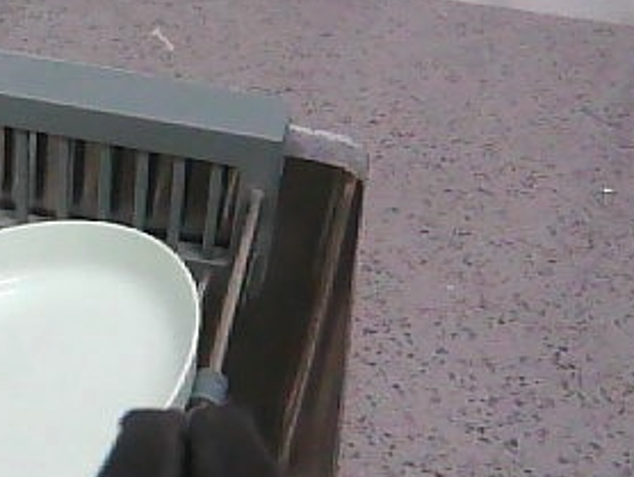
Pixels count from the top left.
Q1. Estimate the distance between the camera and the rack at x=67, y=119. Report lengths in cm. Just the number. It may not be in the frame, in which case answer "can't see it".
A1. 48.0

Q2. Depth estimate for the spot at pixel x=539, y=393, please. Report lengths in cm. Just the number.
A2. 36.8

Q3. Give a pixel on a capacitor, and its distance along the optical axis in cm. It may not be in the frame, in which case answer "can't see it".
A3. can't see it

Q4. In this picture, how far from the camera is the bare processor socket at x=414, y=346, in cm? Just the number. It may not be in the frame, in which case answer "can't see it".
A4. can't see it

